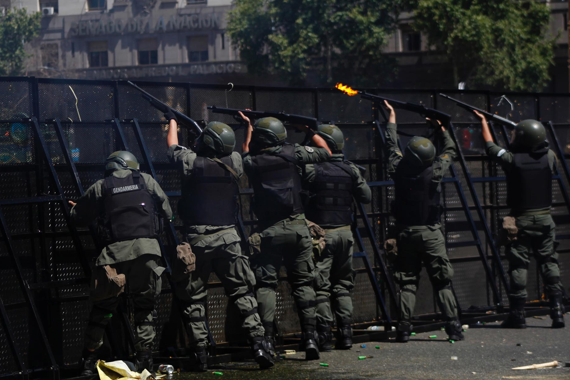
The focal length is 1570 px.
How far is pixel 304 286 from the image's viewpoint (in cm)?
1458

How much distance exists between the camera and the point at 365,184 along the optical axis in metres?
16.0

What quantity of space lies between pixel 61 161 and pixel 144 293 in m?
1.79

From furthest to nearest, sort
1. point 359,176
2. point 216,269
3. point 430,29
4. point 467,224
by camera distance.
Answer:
1. point 430,29
2. point 467,224
3. point 359,176
4. point 216,269

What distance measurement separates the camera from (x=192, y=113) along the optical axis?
1557cm

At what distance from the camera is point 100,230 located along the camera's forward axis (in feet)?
41.5

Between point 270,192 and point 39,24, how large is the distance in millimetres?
62340

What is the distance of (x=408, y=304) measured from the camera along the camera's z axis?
16.2 m

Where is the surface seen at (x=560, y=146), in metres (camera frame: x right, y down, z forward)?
(3.83, -0.60, 21.84)

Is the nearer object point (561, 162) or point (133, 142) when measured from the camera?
point (133, 142)

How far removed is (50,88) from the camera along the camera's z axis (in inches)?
544

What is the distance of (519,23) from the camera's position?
67.4 meters

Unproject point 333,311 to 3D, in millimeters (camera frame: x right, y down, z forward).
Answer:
(504, 1269, 16374)

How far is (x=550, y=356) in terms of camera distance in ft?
46.9

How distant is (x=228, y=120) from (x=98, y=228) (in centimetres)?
353

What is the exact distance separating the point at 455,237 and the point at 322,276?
4215 millimetres

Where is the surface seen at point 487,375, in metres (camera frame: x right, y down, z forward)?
(1.63, 1.49, 12.62)

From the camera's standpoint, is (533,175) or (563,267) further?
(563,267)

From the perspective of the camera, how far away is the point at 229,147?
13720 mm

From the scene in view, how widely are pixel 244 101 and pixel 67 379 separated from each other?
495 cm

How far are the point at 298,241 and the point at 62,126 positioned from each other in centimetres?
239

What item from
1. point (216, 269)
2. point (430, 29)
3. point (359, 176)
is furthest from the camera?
point (430, 29)

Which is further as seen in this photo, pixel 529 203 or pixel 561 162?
pixel 561 162
